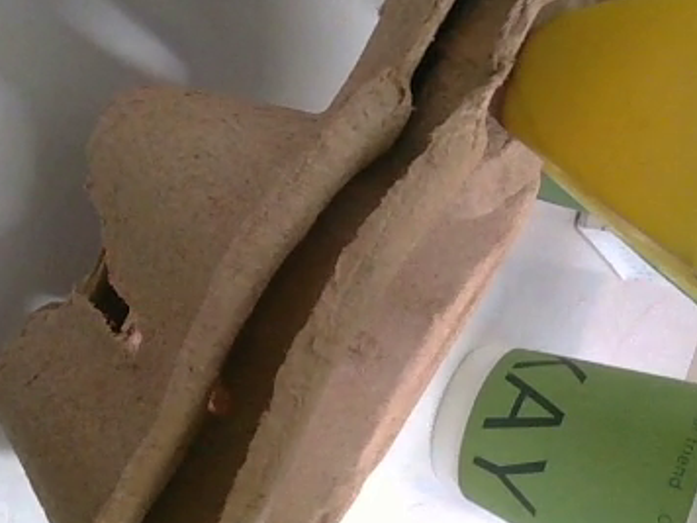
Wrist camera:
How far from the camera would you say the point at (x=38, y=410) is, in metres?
~0.108 m
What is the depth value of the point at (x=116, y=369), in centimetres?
~10.1 cm
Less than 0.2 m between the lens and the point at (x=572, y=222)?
no
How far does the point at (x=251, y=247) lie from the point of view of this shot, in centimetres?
~8.2 cm
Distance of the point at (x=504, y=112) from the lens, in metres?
~0.102 m
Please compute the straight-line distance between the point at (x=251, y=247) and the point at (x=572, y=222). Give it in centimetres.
~32.0 cm
